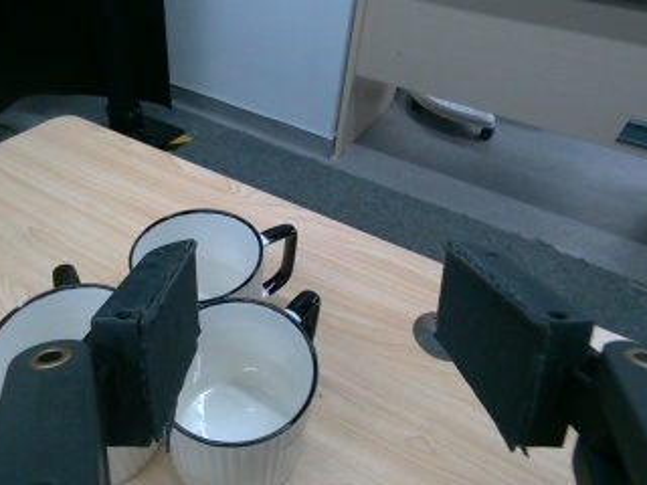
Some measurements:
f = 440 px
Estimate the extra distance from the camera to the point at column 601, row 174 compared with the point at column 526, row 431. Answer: 1.73m
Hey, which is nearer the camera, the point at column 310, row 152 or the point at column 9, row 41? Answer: The point at column 9, row 41
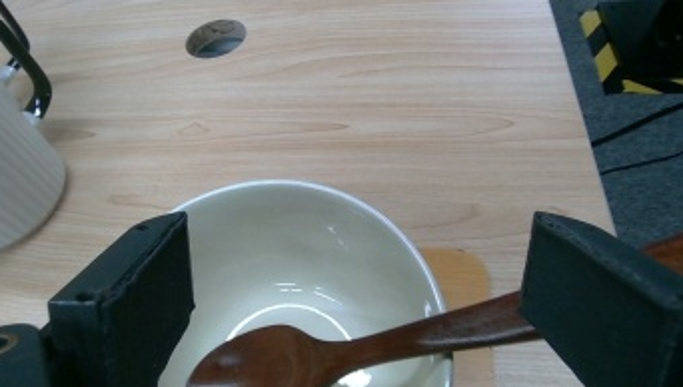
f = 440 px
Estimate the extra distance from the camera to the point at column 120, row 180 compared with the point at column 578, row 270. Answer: 0.19m
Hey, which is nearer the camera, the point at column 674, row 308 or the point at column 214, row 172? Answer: The point at column 674, row 308
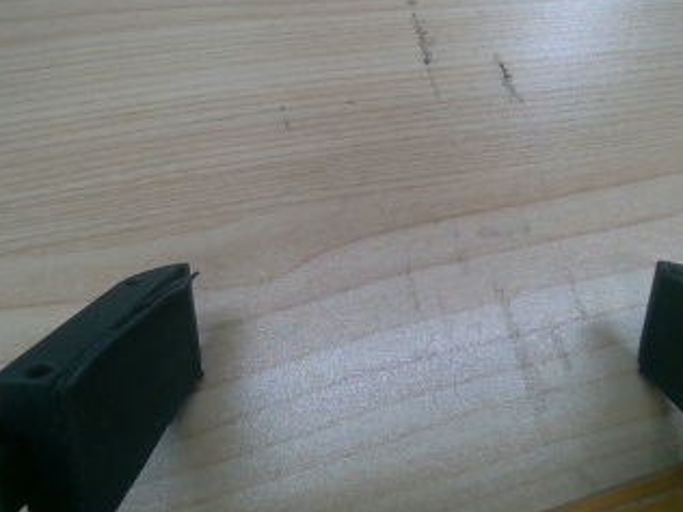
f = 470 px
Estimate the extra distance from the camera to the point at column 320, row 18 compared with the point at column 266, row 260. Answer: 0.04m
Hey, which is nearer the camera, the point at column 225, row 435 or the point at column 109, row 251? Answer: The point at column 225, row 435
